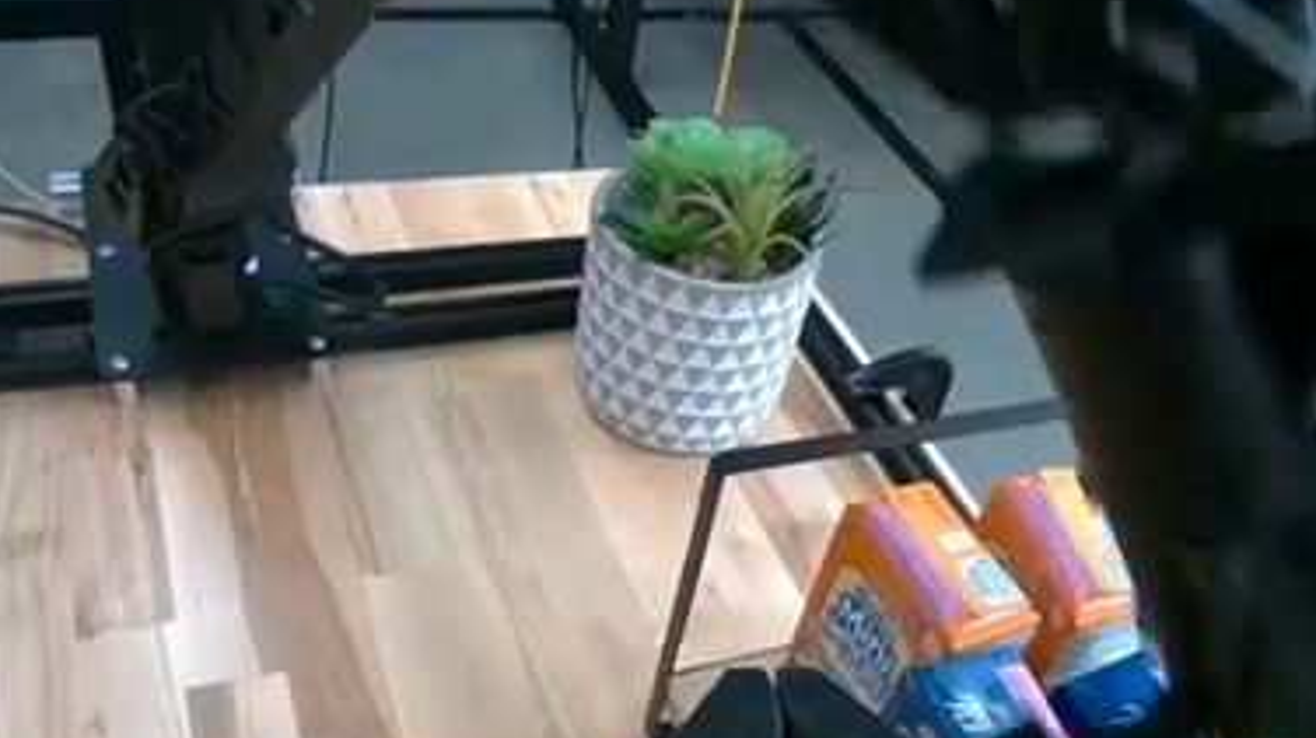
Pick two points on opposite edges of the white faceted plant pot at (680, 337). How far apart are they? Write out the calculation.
Actual span ≈ 12.7 cm
Opposite edges: (582, 296), (790, 370)
Span in the image = √((790 - 582)² + (370 - 296)²) = 221 px
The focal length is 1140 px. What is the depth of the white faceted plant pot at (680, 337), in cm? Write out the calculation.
Distance = focal length × actual span / span in the image = 1140 × 12.7 / 221 = 65.5 cm
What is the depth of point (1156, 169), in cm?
20.5
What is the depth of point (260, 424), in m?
0.648
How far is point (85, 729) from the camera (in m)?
0.502
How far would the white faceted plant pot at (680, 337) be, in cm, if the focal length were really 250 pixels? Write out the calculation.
Distance = focal length × actual span / span in the image = 250 × 12.7 / 221 = 14.4 cm
